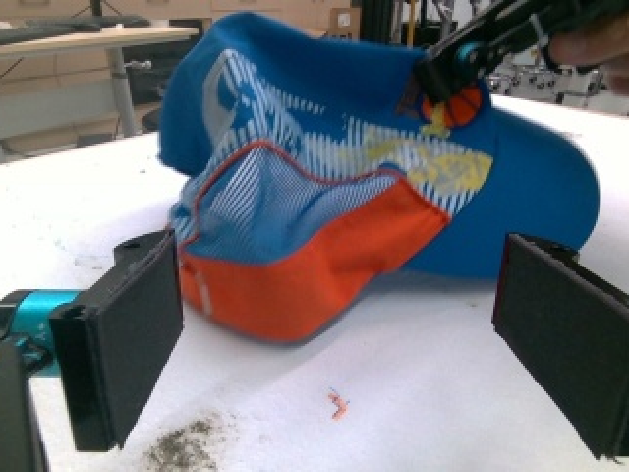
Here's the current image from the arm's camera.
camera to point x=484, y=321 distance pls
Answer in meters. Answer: 0.202 m
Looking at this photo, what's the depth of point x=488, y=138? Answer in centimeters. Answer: 20.8 cm
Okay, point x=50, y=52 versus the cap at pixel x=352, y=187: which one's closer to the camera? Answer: the cap at pixel x=352, y=187
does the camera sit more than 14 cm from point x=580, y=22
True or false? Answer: true
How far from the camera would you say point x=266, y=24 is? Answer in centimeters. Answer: 19.6 cm
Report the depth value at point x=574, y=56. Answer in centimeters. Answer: 19.9 cm
